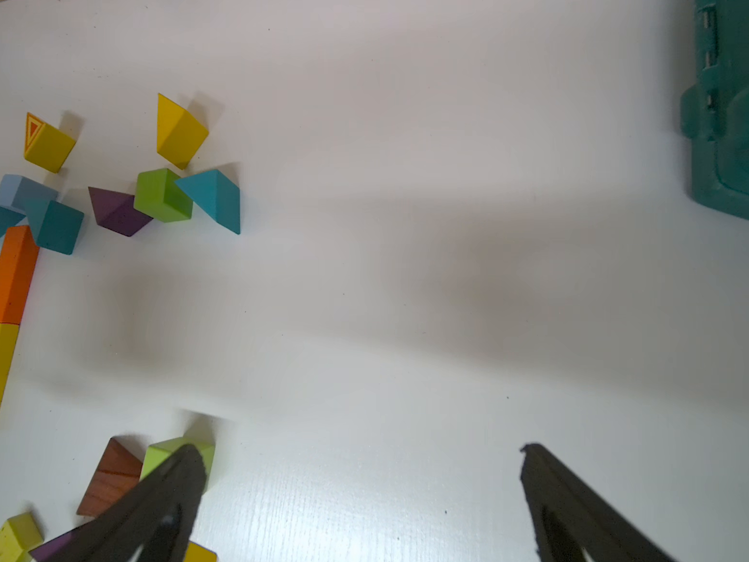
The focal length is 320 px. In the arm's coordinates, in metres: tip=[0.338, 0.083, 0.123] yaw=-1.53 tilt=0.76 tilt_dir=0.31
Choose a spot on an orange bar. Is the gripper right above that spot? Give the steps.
Orange bar: pixel (9, 287)
Where the gripper would land: (399, 420)
Gap right in the picture: about -0.355 m
Gap up in the picture: about 0.098 m
Picture right, in the arm's axes = (cos(yaw), sin(yaw)) = (cos(-1.53), sin(-1.53)) = (0.041, -0.999)
Picture up, in the arm's axes = (-sin(yaw), cos(yaw)) = (0.999, 0.041)
Move = gap right * picture right + gap up * picture up = -0.355 * (0.041, -0.999) + 0.098 * (0.999, 0.041) = (0.083, 0.359) m
Goal = tip + move = (0.338, 0.083) + (0.083, 0.359) = (0.421, 0.442) m
Length of the move = sqrt(0.083^2 + 0.359^2) = 0.368 m
Lined up (within 0.02 m)? 0.368 >= 0.02, so no
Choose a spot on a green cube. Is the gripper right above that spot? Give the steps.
Green cube: pixel (161, 200)
Where the gripper would land: (399, 420)
Gap right in the picture: about -0.178 m
Gap up in the picture: about 0.148 m
Picture right, in the arm's axes = (cos(yaw), sin(yaw)) = (cos(-1.53), sin(-1.53)) = (0.041, -0.999)
Picture up, in the arm's axes = (-sin(yaw), cos(yaw)) = (0.999, 0.041)
Move = gap right * picture right + gap up * picture up = -0.178 * (0.041, -0.999) + 0.148 * (0.999, 0.041) = (0.141, 0.184) m
Goal = tip + move = (0.338, 0.083) + (0.141, 0.184) = (0.479, 0.267) m
Length of the move = sqrt(0.141^2 + 0.184^2) = 0.232 m
Lined up (within 0.02 m)? 0.232 >= 0.02, so no
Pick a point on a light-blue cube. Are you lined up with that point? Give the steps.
Light-blue cube: pixel (19, 188)
Where the gripper would land: (399, 420)
Gap right in the picture: about -0.349 m
Gap up in the picture: about 0.183 m
Picture right, in the arm's axes = (cos(yaw), sin(yaw)) = (cos(-1.53), sin(-1.53)) = (0.041, -0.999)
Picture up, in the arm's axes = (-sin(yaw), cos(yaw)) = (0.999, 0.041)
Move = gap right * picture right + gap up * picture up = -0.349 * (0.041, -0.999) + 0.183 * (0.999, 0.041) = (0.169, 0.356) m
Goal = tip + move = (0.338, 0.083) + (0.169, 0.356) = (0.507, 0.439) m
Length of the move = sqrt(0.169^2 + 0.356^2) = 0.394 m
Lined up (within 0.02 m)? 0.394 >= 0.02, so no
